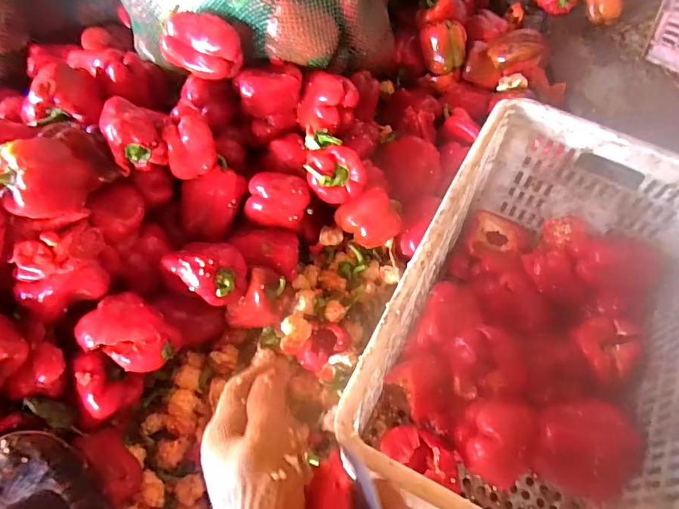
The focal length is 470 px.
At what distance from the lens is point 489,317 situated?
2.284 feet

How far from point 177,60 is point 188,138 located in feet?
0.449

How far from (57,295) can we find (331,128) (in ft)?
1.536

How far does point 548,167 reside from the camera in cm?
68.8

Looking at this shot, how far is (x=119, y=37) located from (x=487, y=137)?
2.676 ft

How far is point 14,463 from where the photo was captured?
22.26 inches

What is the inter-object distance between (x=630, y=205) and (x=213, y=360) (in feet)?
2.188

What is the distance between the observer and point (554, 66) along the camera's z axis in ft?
3.333

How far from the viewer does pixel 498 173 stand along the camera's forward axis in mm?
751

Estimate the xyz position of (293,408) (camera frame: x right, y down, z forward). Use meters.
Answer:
(-0.068, 0.231, 0.709)

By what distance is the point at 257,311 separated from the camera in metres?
0.705

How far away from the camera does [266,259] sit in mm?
708

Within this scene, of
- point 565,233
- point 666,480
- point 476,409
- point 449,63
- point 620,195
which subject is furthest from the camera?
point 449,63

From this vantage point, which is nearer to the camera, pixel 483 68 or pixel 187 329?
pixel 187 329

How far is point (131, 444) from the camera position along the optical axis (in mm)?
669

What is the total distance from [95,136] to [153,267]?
0.649ft

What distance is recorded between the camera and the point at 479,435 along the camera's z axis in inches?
22.98

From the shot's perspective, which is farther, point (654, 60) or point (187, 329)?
point (654, 60)

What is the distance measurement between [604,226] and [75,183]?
0.758 m

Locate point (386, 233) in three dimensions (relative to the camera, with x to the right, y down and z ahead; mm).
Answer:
(76, -33, 746)

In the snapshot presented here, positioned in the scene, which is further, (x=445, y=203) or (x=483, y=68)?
(x=483, y=68)

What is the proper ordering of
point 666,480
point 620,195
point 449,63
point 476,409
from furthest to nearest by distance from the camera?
1. point 449,63
2. point 620,195
3. point 476,409
4. point 666,480

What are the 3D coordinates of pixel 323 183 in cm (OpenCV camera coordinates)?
(-2.3, -10.9, 71.7)
